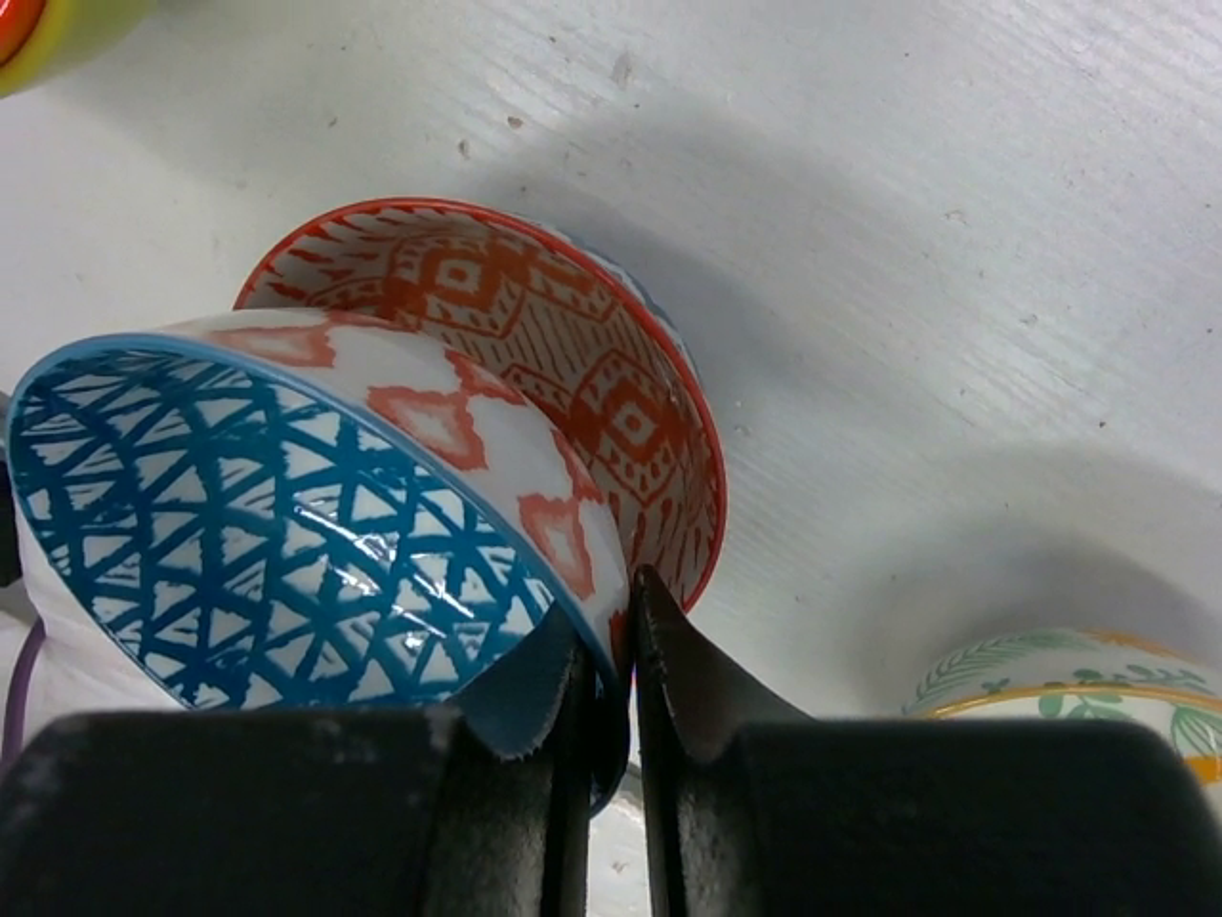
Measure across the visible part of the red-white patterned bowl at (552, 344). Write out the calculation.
True size ≈ 10.7 cm
Edge pixels: (318, 216), (726, 488)
Size in pixels = √((726 - 318)² + (488 - 216)²) = 490 px
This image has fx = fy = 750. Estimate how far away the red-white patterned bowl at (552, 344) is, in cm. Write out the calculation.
Distance = focal length × true size / size in pixels = 750 × 10.7 / 490 = 16.4 cm
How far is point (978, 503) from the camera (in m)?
0.193
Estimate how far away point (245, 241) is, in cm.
21.2
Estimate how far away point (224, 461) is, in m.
0.160
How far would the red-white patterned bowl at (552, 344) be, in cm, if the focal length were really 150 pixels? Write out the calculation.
Distance = focal length × true size / size in pixels = 150 × 10.7 / 490 = 3.3 cm
